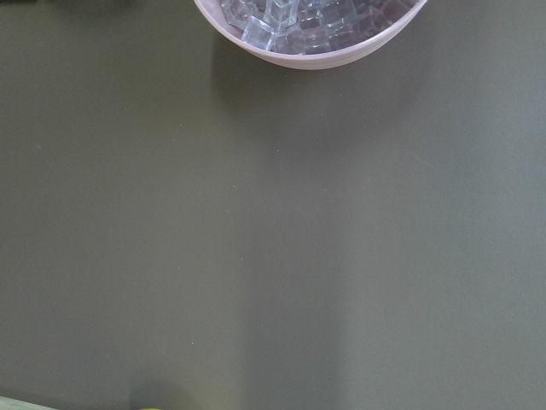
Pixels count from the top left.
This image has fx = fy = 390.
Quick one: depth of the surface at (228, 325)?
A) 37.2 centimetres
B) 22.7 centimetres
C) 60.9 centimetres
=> A) 37.2 centimetres
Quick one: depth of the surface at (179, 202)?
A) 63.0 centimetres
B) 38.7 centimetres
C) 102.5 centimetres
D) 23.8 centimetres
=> B) 38.7 centimetres
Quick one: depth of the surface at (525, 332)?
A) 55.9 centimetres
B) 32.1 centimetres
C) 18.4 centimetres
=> B) 32.1 centimetres
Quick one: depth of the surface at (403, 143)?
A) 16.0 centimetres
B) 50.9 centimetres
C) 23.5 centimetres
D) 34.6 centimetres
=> D) 34.6 centimetres
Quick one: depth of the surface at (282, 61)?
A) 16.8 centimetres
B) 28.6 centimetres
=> B) 28.6 centimetres
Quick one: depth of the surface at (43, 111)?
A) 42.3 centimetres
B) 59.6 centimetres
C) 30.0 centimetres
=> A) 42.3 centimetres
